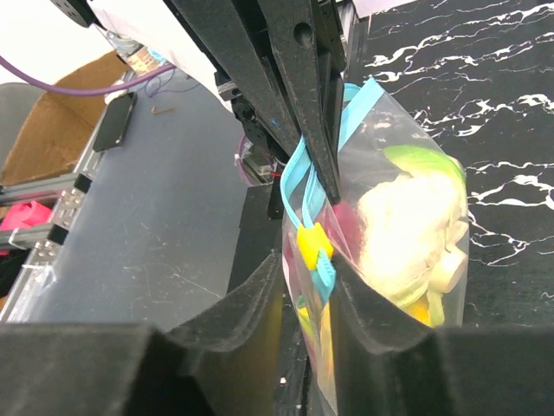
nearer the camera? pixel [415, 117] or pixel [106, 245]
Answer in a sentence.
Pixel [415, 117] is closer.
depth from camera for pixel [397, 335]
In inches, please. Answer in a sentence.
It's roughly 2.8 in from the lens.
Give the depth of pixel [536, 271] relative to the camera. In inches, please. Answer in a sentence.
It's roughly 12.2 in from the lens.
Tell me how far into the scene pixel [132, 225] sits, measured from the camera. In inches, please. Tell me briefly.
Somewhere near 24.5 in.
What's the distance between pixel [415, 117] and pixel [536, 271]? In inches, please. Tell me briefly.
Approximately 9.1 in.
